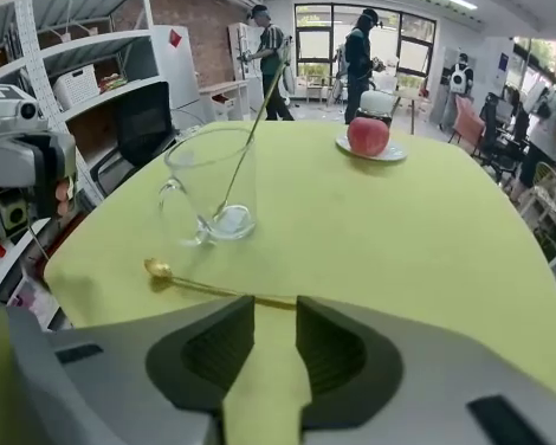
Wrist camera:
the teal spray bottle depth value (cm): Not in frame.
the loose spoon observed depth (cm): 16
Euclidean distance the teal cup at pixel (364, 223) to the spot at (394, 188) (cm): Not visible.
